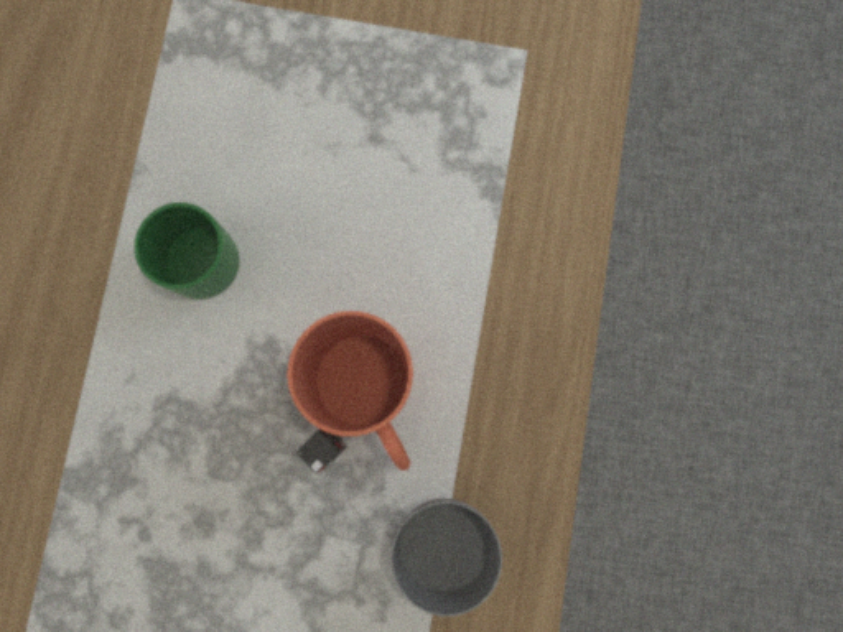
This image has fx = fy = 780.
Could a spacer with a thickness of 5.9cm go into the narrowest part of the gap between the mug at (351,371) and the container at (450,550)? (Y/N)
N
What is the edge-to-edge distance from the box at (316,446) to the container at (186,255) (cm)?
14.4cm
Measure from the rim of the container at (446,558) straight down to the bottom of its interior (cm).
6.0cm
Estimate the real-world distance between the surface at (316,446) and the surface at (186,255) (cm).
21.2cm
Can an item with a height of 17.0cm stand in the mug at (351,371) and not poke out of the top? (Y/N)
N
